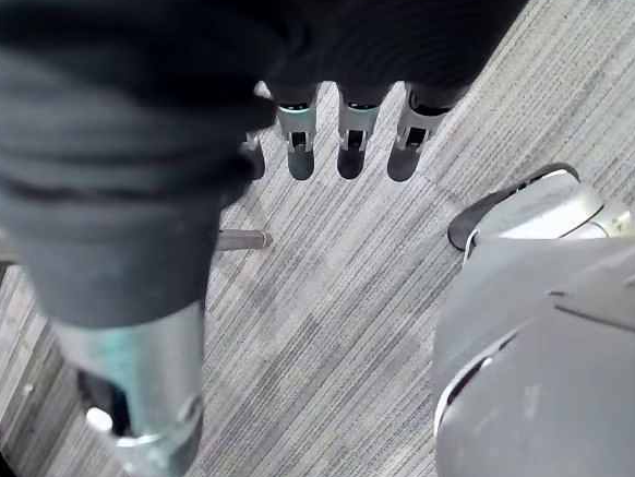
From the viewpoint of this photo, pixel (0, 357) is 86.7 cm away.
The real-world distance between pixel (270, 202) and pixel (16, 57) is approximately 59.8 cm.
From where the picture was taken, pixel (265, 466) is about 64.1 cm away.
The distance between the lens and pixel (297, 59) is 7.0 cm.
